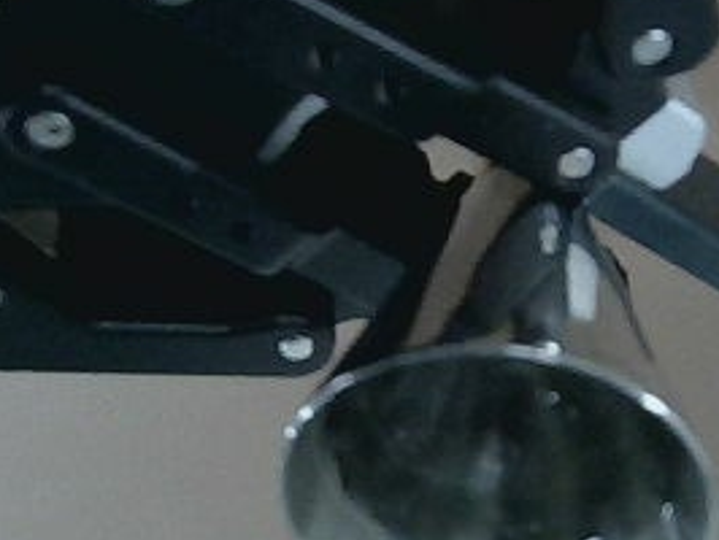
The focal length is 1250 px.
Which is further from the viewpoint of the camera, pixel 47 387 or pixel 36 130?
pixel 47 387

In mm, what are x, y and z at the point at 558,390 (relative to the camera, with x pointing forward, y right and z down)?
(138, 22, 13)

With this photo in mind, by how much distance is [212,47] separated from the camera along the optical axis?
0.132 m

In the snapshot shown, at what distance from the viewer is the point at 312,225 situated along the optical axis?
0.499 ft

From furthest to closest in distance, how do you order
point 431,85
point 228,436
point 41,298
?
point 228,436, point 41,298, point 431,85

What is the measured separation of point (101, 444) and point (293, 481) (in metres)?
0.337

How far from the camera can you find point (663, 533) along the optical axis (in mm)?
132

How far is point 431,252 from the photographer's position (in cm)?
14.8

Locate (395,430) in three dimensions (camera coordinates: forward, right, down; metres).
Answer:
(0.141, 0.004, 0.018)

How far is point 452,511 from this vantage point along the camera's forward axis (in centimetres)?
14.3

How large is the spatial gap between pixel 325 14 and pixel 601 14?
30mm

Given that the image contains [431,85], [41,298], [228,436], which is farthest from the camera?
[228,436]

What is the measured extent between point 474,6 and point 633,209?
0.117 ft

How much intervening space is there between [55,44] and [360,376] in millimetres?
48

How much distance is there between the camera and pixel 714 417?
0.391m

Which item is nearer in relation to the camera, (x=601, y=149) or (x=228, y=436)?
(x=601, y=149)

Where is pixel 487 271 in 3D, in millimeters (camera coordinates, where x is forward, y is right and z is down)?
(133, 14, 0)

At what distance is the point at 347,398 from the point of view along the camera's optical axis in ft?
0.441

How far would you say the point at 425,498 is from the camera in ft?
0.470

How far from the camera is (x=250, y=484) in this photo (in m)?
0.451

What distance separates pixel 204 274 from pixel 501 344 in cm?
6.7
